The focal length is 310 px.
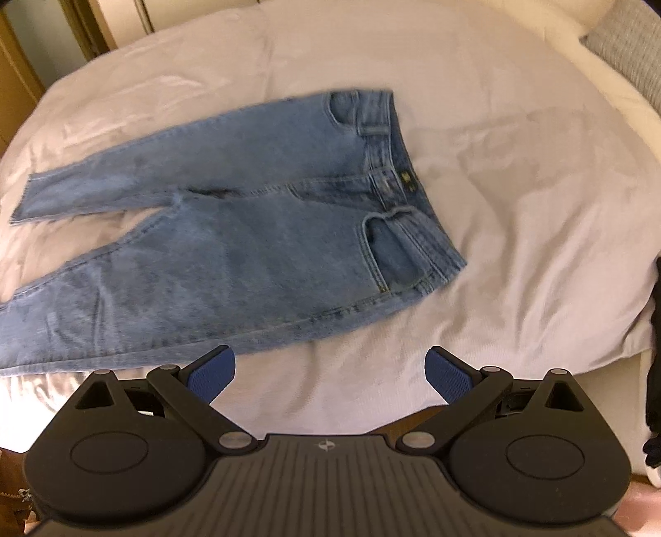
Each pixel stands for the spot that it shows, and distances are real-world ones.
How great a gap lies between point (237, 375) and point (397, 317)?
20.7cm

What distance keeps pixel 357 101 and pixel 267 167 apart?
0.192 m

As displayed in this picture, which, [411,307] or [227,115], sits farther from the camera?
[227,115]

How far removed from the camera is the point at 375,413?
0.349 meters

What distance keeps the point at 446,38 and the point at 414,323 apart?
2.188ft

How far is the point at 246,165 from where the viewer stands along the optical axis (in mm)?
454

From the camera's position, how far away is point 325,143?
0.455 metres

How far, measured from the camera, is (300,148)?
45.8cm

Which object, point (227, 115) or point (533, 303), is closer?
point (533, 303)

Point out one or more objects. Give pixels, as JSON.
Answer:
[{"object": "grey pillow", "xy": [628, 46]}]

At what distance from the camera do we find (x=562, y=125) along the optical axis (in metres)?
0.423

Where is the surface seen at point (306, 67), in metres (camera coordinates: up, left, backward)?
(0.453, 0.053, -0.535)

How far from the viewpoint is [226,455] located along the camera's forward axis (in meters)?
0.054

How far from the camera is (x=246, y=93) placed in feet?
1.758

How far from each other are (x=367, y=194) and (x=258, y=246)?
166mm

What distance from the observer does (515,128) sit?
447 mm

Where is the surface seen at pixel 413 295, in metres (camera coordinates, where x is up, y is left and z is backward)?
(-0.015, -0.097, -0.361)
